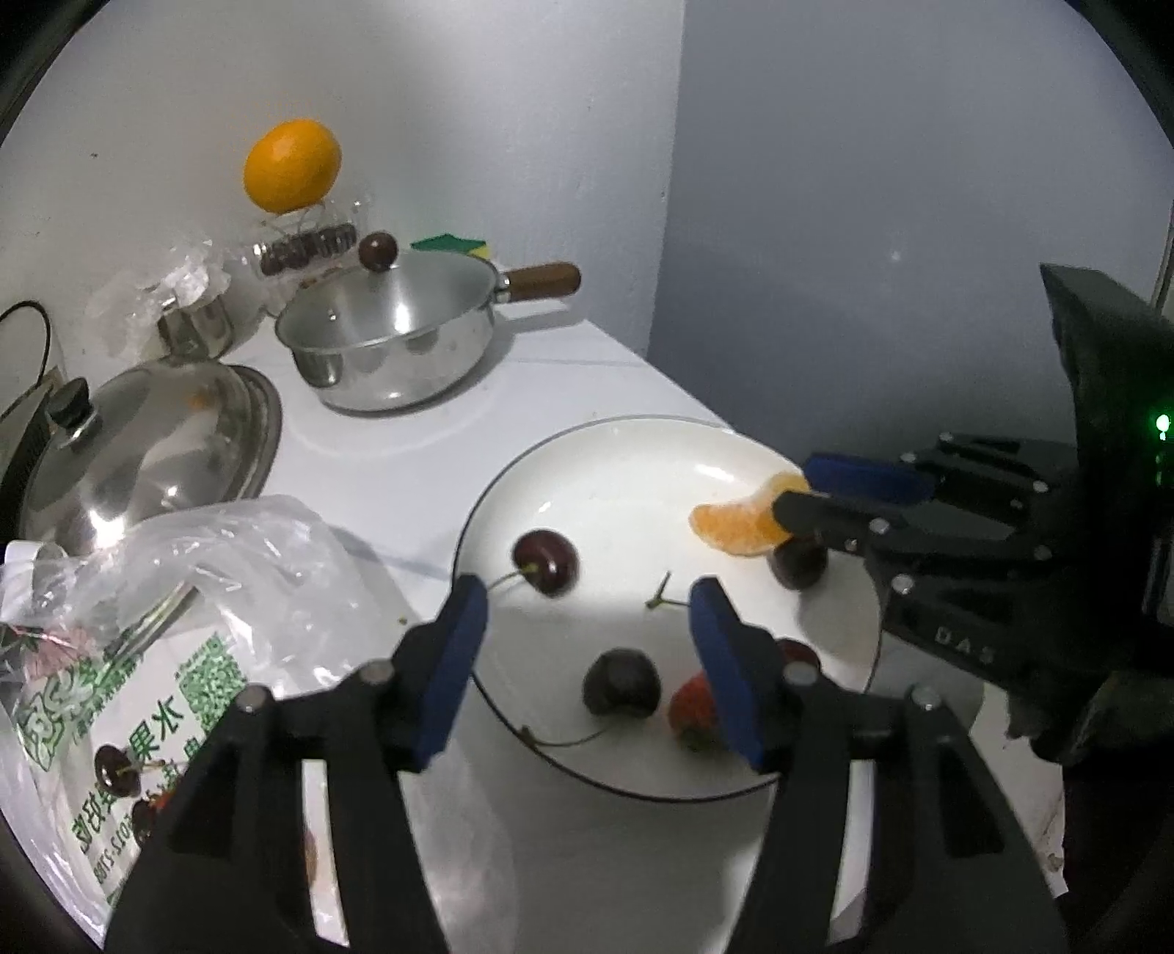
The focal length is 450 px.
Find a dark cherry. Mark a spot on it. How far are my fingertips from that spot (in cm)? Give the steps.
Where the fingertips would meet: at (583, 591), depth ≈ 13.1 cm
Dark cherry: at (547, 562), depth ≈ 17.9 cm
Forward = object depth - fingertip depth = 17.9 - 13.1 = 4.8 cm
Right of the fingertips ≈ -1.5 cm
Down from the fingertips ≈ 0.1 cm
Total distance = sqrt(forward^2 + right^2 + down^2) = sqrt(4.8^2 + (-1.5)^2 + 0.1^2) = 5.0 cm
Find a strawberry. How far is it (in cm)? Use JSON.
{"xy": [694, 709], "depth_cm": 13.3}
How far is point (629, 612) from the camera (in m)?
0.188
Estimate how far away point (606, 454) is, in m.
0.233
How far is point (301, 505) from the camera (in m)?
0.163
